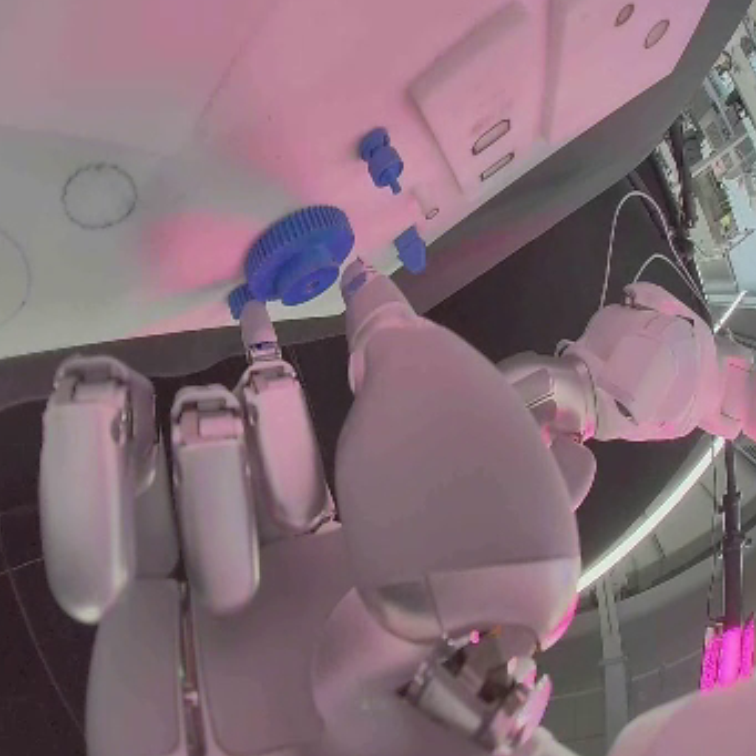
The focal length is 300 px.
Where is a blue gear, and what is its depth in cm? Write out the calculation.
Pixel: (300, 253)
Edge pixels: (248, 282), (351, 231)
Size in pixels = √((351 − 248)² + (282 − 231)²) = 115 px
Physical size ≈ 5.6 cm
Distance from the camera = focal length × physical size / size in pixels = 300 × 5.6 / 115 = 14.6 cm
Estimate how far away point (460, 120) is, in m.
0.111
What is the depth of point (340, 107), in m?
0.091
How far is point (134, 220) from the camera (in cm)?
8.6
